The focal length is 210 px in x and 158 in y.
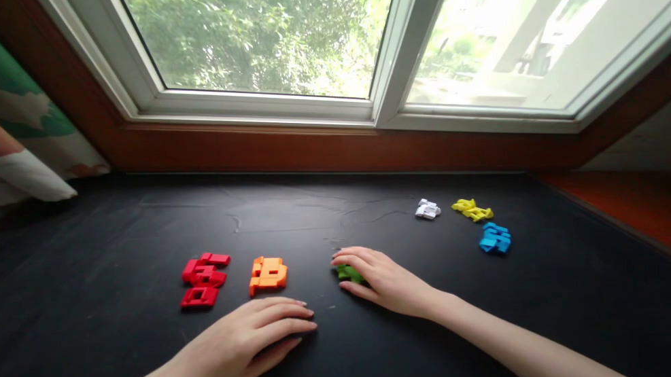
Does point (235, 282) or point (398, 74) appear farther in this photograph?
point (398, 74)

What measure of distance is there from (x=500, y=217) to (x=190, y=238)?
62.6 cm

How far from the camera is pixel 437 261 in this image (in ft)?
1.150

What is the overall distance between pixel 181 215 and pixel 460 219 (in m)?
0.562

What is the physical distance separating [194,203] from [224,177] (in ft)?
0.398

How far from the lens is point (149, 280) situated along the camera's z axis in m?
0.270

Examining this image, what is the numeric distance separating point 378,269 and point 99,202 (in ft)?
1.801

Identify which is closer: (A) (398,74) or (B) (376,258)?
(B) (376,258)

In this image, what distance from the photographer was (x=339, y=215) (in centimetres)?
42.7

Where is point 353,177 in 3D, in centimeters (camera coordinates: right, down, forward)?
(4.9, -4.0, 59.3)

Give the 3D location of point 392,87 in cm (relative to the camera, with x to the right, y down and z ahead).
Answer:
(11.2, -26.3, 45.4)

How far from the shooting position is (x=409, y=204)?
49.0 cm

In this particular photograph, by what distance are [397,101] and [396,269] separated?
437 millimetres

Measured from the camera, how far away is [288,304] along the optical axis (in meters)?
0.226

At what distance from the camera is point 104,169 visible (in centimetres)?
45.2

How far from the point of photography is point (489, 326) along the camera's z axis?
0.216 meters

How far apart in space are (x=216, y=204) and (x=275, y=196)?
12.0 cm

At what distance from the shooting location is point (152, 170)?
0.502 metres

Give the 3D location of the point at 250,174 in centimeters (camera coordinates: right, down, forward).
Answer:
(-21.6, -4.6, 54.4)

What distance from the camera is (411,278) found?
0.879 ft

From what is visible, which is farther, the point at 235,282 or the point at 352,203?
the point at 352,203
